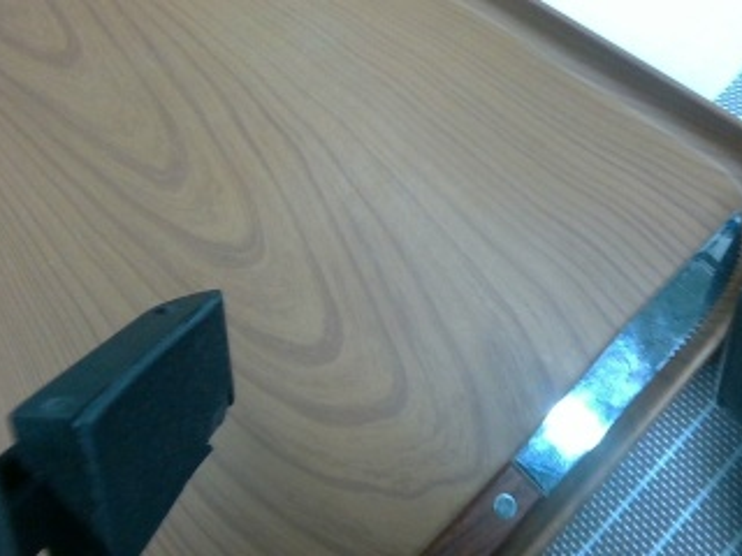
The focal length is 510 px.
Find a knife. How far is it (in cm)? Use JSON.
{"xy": [652, 337], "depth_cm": 15.1}
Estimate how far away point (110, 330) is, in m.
0.171
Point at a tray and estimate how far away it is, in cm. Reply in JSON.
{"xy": [439, 184], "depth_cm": 17.8}
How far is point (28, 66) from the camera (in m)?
0.220
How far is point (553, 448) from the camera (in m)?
0.139
